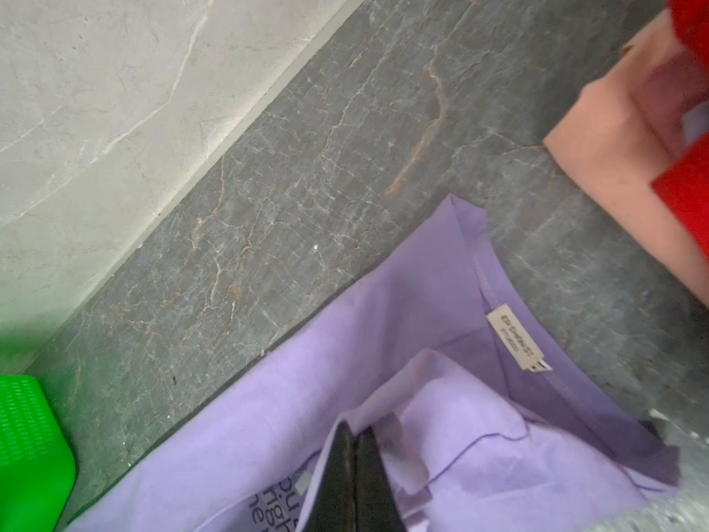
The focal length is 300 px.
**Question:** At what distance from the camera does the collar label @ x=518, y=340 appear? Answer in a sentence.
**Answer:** That's 0.20 metres.

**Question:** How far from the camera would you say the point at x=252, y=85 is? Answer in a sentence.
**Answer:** The point at x=252, y=85 sits about 0.33 metres away.

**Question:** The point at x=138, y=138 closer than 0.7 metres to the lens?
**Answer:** Yep

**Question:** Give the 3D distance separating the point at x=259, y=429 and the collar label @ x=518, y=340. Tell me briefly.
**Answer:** 0.24 metres

